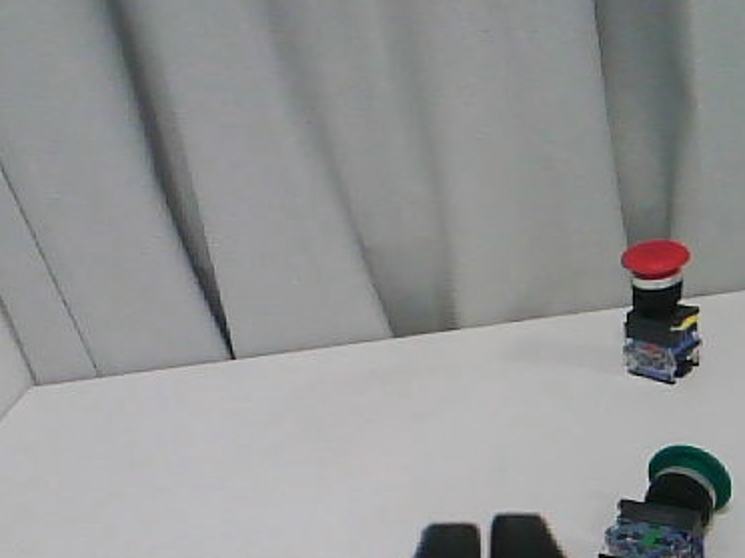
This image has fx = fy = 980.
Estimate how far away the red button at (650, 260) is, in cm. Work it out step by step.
True size: about 3.7 cm
Edges: (621, 260), (687, 260)
Apparent size = 687 - 621 = 66 px
Depth = focal length * true size / apparent size = 980 * 3.7 / 66 = 54.9 cm
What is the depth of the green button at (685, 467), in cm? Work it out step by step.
True size: about 3.6 cm
Edges: (656, 454), (730, 489)
Apparent size = sqrt((730 - 656)^2 + (489 - 454)^2) = 82 px
Depth = focal length * true size / apparent size = 980 * 3.6 / 82 = 43.0 cm
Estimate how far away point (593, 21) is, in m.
0.592
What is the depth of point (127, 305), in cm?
68.5
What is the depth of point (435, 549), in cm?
10.7
